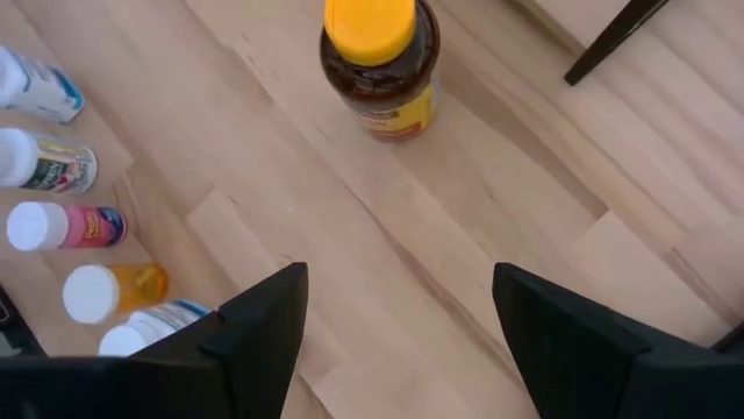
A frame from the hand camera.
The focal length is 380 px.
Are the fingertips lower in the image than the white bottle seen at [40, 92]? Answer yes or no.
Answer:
yes
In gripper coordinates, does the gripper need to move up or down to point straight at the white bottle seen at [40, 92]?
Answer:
up
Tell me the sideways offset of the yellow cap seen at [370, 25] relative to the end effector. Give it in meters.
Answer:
left: 0.011 meters
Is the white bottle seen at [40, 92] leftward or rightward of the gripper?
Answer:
left
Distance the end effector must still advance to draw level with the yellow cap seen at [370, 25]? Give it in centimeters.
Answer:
about 11.4 centimeters
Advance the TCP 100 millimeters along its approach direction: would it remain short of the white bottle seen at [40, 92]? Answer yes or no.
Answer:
yes
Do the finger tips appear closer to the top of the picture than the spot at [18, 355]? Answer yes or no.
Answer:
yes
